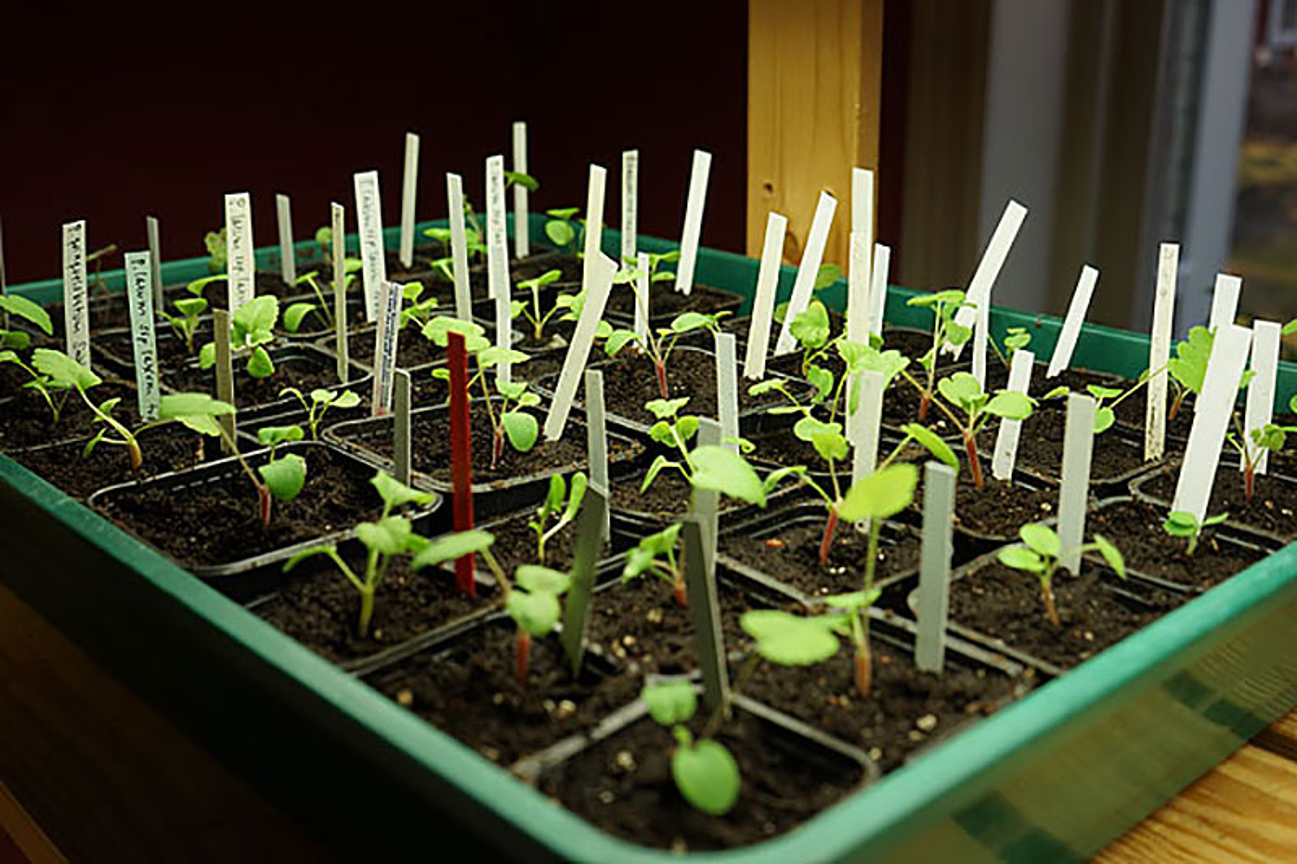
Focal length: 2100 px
> Depth check: is the white plastic plant label at [143, 333] in front of the small green sprout at [376, 543] from the camera's point of view? Reply YES or NO.
NO
> Depth estimate for the tall white label stake at [498, 260], please. A rough figure will do. Tell me briefly.
Somewhere near 1078 millimeters.
> Along the viewing direction, how far away is the surface at [532, 663]? A rough figure will do. Tell me briefly.
Depth: 725 millimeters.
> So how far away from us is the surface at [1015, 735] in this picture? A rough figure will do. Tell me briefly.
635 millimeters, roughly.
> Is it the surface at [874, 680] or the surface at [4, 55] that's closer to the camera? Tell me briefly.
The nearer one is the surface at [874, 680].
